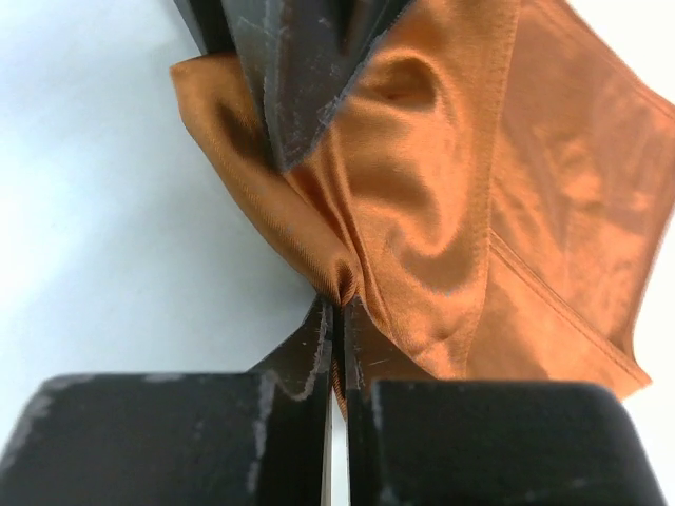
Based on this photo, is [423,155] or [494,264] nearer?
[423,155]

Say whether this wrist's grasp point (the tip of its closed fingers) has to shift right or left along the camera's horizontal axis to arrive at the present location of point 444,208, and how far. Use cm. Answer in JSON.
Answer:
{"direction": "right", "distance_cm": 4.2}

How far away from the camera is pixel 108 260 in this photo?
11.8cm

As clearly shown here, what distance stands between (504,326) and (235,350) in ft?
0.436

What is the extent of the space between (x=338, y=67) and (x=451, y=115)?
76 millimetres

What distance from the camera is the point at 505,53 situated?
0.538 feet

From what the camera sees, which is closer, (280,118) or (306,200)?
(280,118)

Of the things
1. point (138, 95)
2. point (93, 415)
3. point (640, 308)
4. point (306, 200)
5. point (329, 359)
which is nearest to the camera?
point (93, 415)

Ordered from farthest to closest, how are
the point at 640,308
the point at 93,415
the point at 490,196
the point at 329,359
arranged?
the point at 640,308, the point at 490,196, the point at 329,359, the point at 93,415

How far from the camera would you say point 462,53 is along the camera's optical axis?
0.158 metres

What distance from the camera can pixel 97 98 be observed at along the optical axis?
11.1 centimetres

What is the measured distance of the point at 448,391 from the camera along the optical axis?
0.033 metres

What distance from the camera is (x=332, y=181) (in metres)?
0.143

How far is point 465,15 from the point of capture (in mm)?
153

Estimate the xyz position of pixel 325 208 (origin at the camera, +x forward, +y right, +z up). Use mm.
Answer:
(141, -6, 16)

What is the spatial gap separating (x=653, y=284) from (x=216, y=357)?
0.290 metres

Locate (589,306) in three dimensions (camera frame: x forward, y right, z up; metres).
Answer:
(0.232, 0.140, -0.029)

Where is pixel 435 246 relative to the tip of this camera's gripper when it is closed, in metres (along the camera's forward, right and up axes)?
(0.017, 0.039, 0.021)

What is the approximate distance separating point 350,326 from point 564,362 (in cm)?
17.1

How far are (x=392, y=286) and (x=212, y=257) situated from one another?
0.221ft

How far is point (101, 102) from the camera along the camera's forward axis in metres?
0.111

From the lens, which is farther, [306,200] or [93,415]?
[306,200]

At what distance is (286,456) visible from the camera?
0.047 meters

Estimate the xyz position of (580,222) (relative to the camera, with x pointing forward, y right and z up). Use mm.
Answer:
(220, 128, 18)

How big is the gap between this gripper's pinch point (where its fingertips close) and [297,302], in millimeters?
15

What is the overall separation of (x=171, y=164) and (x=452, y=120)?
10.6cm

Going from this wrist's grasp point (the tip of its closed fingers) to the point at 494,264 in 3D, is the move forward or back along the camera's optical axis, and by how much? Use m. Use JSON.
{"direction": "forward", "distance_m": 0.045}
